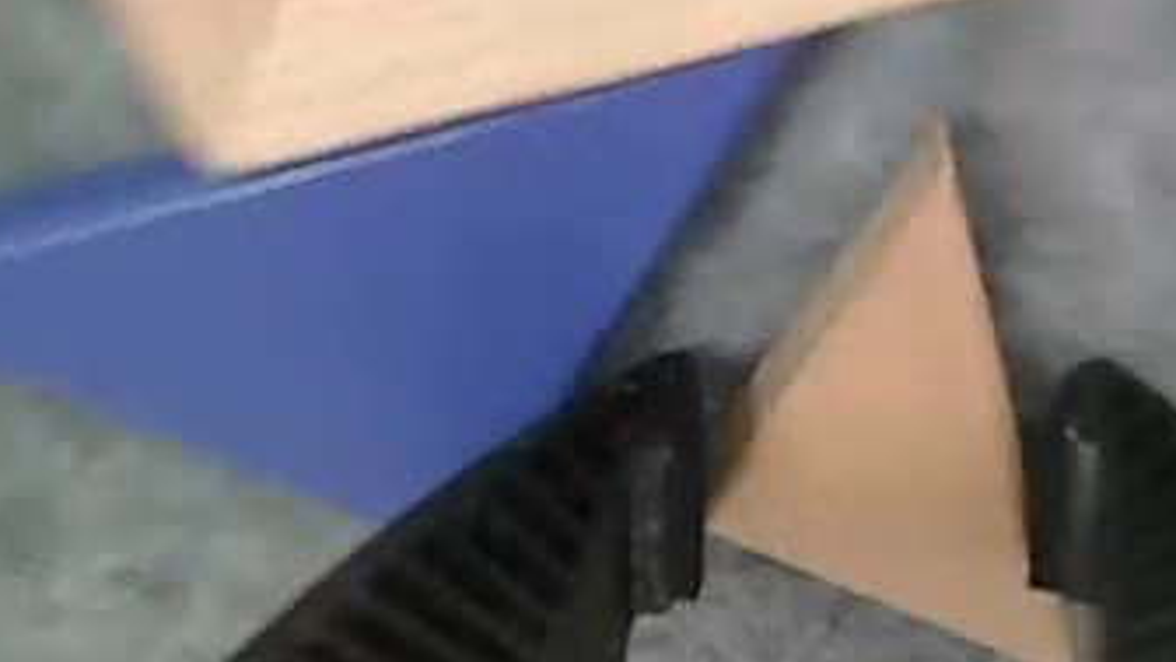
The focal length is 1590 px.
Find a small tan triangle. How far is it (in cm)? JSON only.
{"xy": [890, 425], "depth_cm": 11.9}
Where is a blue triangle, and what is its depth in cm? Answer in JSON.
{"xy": [327, 313], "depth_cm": 11.3}
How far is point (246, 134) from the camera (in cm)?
10.5
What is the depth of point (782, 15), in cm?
10.5
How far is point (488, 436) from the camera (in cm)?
12.1
